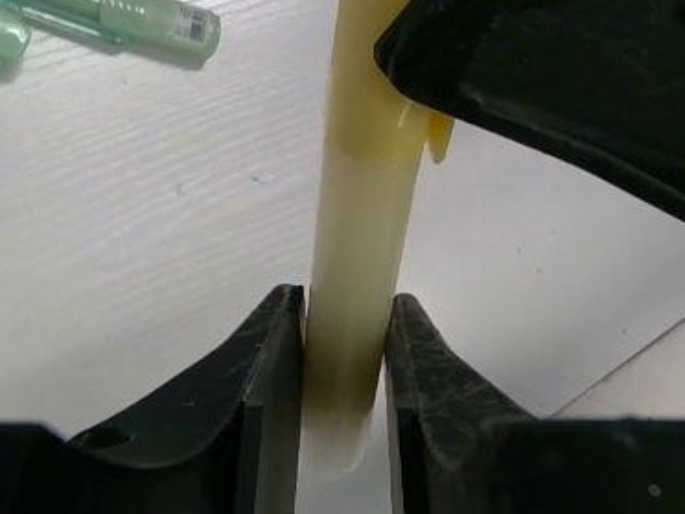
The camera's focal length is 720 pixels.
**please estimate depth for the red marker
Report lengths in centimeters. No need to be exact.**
Red marker not visible

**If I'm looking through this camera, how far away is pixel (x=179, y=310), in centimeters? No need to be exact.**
31

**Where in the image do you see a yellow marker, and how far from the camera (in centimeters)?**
(x=372, y=69), 9cm

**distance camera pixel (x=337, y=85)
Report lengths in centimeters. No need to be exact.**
10

